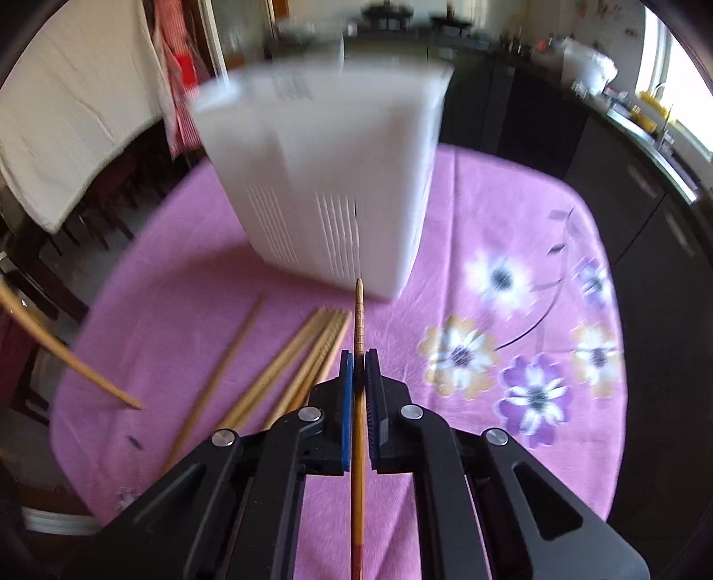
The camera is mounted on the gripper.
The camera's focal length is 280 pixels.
What distance separates the holder at (325, 170) from pixel (234, 269) (millimetres)? Format: JSON
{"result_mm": 159}
What distance separates pixel (562, 147) from pixel (250, 305) (millimetres)? Format: JSON
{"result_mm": 1137}
What distance separates pixel (236, 445) from pixel (496, 250) (millimetres)? Format: JSON
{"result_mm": 258}
